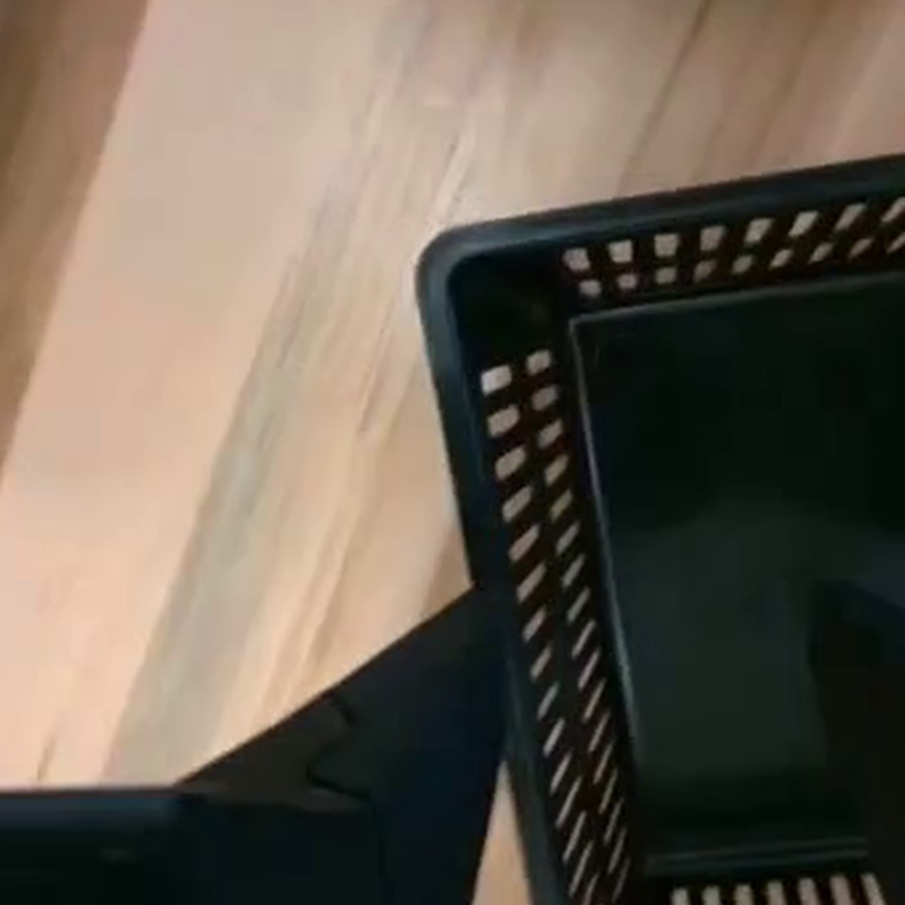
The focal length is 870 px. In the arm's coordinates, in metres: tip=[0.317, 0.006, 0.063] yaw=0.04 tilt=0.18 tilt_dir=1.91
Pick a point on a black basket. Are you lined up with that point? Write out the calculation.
Black basket: at (874, 373)
Going straight down, the gripper lands at: (646, 503)
Offset right in the image ≈ 0.044 m
Offset up in the image ≈ 0.026 m
Image right, in the arm's axes = (cos(yaw), sin(yaw)) = (cos(0.04), sin(0.04)) = (0.999, 0.040)
Image up, in the arm's axes = (-sin(yaw), cos(yaw)) = (-0.040, 0.999)
Move = offset right × image right + offset up × image up = 0.044 × (0.999, 0.040) + 0.026 × (-0.040, 0.999) = (0.043, 0.028) m
New position = tip + move = (0.317, 0.006) + (0.043, 0.028) = (0.360, 0.034) m
Distance to move = √(0.043² + 0.028²) = 0.051 m
Lined up (within 0.02 m)? 0.051 ≥ 0.02, so no
